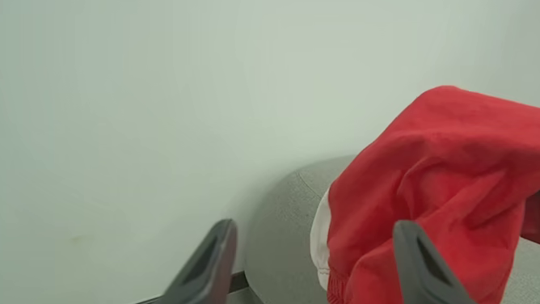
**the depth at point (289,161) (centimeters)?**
73.1cm

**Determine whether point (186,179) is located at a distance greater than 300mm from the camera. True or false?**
true

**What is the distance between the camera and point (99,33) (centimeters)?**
46.8cm

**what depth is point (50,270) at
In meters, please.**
0.558m

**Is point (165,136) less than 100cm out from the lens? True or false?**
true

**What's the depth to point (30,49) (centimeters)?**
43.9cm

